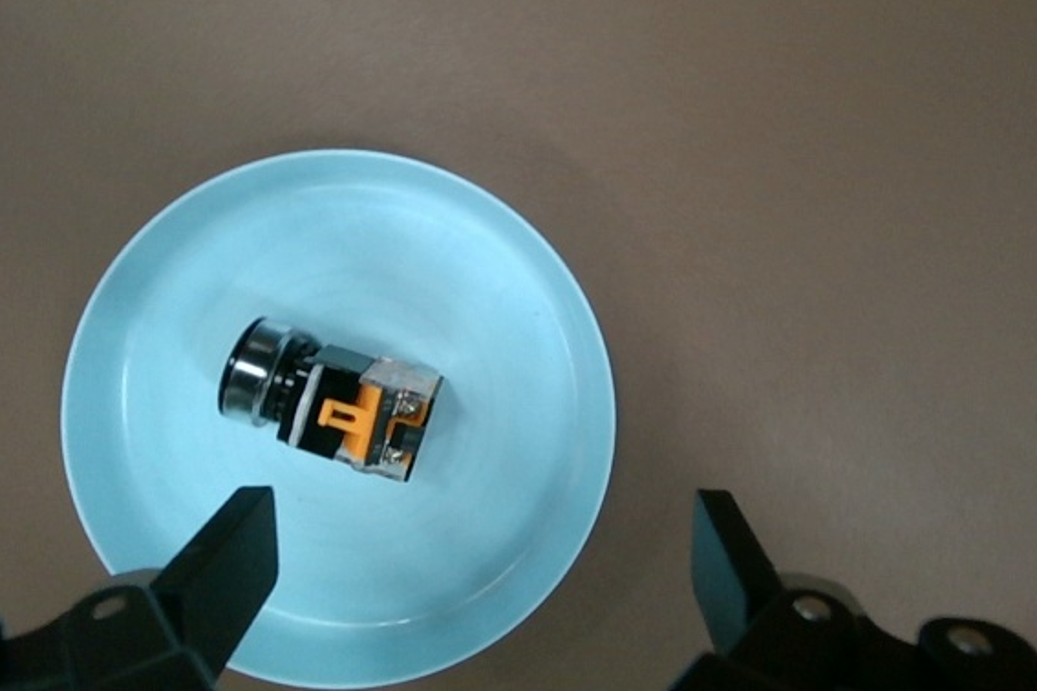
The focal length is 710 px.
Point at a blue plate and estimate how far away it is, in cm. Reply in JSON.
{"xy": [397, 255], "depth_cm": 25.3}
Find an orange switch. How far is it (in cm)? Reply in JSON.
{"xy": [331, 408], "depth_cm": 22.3}
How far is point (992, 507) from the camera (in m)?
0.275
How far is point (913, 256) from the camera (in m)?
0.269
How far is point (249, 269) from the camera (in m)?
0.250
